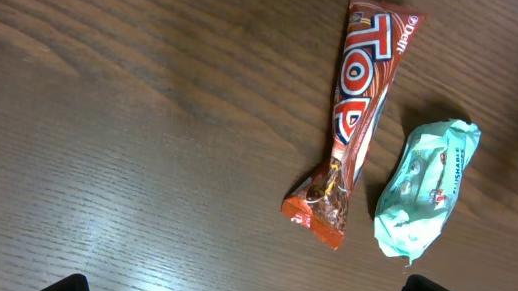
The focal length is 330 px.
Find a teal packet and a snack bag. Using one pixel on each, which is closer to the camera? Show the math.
Teal packet: at (416, 203), depth ≈ 24.3 cm
Snack bag: at (383, 25), depth ≈ 21.4 cm
Compare the depths: 21.4 < 24.3
Closer: snack bag
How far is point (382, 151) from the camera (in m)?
0.26
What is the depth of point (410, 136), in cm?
25.8
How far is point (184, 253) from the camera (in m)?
0.25
